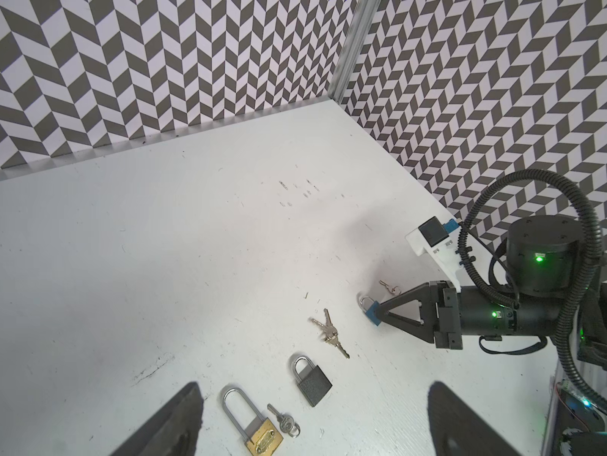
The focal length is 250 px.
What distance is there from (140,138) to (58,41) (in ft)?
0.46

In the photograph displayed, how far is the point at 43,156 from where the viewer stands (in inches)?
14.66

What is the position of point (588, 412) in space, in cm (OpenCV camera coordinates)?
(45.9, 27.5, 36.5)

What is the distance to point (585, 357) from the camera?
0.662 feet

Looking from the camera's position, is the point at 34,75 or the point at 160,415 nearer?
the point at 160,415

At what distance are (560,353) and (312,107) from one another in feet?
1.95

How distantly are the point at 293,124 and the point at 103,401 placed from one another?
1.707 feet

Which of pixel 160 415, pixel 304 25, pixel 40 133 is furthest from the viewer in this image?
pixel 304 25

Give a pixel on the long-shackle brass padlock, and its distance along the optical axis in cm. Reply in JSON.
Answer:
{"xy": [263, 438], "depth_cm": 23.9}

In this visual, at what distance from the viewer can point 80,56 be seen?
1.105 feet

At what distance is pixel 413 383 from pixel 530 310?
6.52 inches

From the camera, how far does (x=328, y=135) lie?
23.10 inches

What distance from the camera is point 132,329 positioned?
0.27 meters

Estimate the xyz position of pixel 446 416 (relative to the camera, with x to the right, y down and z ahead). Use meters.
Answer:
(0.044, 0.054, 0.072)

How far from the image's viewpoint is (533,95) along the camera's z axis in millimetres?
462

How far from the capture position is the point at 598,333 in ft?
0.65

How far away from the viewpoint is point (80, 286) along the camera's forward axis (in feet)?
0.92

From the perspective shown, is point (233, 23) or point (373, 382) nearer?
point (373, 382)
